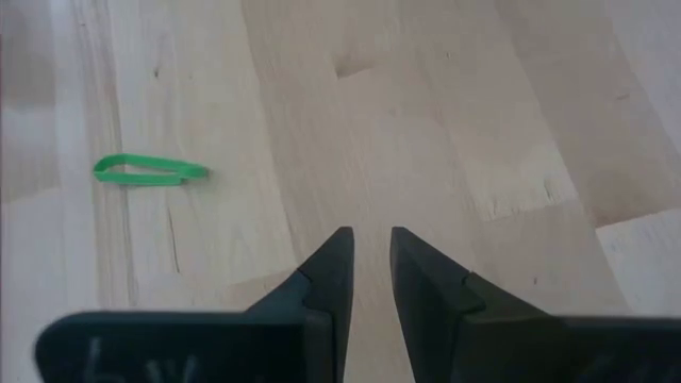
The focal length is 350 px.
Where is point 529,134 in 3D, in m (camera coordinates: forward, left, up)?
(0.171, -0.095, 0.028)

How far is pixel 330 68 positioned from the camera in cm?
19.9

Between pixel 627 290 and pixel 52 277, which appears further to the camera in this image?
pixel 52 277

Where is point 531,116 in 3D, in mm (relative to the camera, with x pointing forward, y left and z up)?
(173, -97, 37)

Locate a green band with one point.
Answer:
(149, 169)

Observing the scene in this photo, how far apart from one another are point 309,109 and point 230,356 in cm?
17.3

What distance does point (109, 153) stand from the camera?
0.21 metres

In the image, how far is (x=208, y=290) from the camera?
18.3 centimetres

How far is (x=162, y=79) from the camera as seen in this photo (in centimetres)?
21.8

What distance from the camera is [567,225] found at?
160 millimetres

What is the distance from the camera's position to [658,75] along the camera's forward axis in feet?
0.55

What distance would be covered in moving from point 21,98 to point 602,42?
35.9 cm

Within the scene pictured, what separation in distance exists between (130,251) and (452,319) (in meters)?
0.19

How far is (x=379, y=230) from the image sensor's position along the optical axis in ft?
0.57

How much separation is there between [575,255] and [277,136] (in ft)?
0.52

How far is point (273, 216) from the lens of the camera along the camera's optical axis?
0.609 ft
